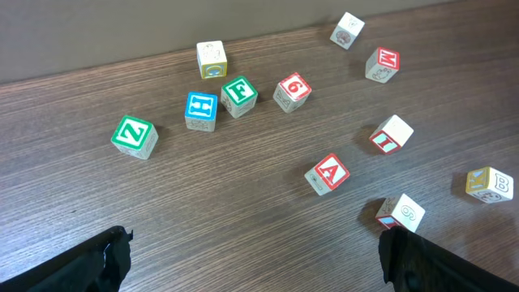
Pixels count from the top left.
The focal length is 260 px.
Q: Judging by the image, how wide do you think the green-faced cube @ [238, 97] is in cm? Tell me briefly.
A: roughly 3.9 centimeters
